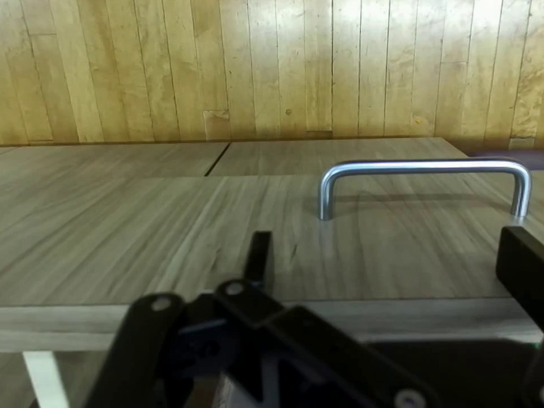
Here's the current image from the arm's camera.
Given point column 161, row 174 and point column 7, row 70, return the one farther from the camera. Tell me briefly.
Probably point column 7, row 70.
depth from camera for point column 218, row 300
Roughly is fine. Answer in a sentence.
It's about 113 millimetres away.
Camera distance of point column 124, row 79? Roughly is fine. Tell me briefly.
Maybe 916 millimetres.
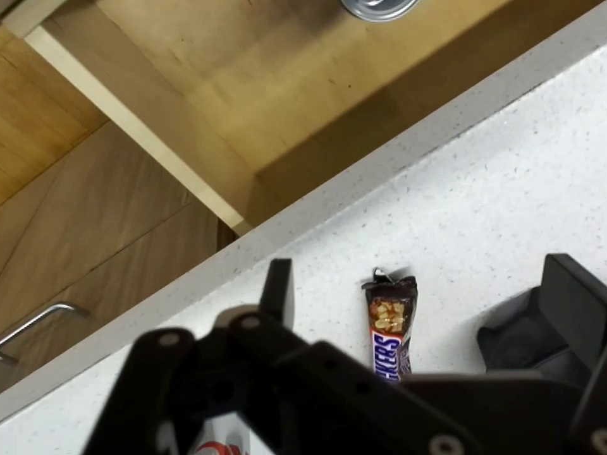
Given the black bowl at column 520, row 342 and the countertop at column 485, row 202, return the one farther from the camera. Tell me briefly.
Probably the black bowl.
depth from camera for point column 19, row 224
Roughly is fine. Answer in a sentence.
It's about 851 millimetres away.
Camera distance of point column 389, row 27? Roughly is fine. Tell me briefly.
Maybe 352 millimetres.
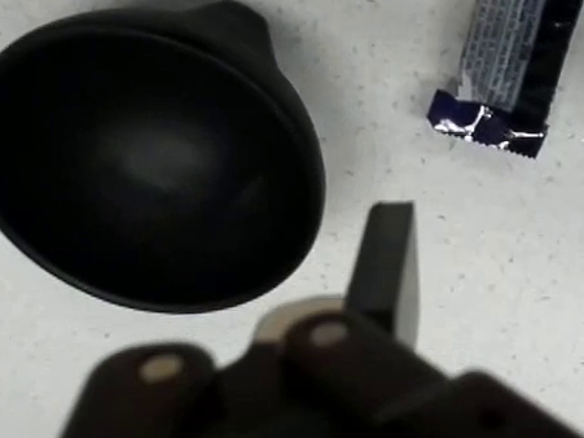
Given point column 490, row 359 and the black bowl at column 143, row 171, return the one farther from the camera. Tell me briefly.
Probably point column 490, row 359.
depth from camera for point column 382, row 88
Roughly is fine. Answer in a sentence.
It's about 367 millimetres away.
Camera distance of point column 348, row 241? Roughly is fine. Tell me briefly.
Maybe 417 millimetres.
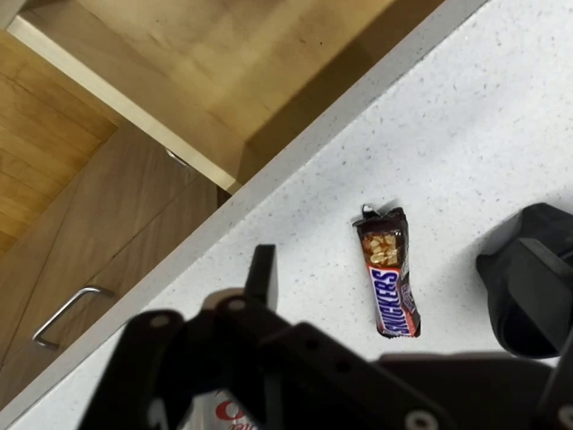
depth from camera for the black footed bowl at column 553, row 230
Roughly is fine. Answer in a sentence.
It's about 276 millimetres away.
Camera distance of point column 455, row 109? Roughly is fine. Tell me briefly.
Maybe 255 millimetres.
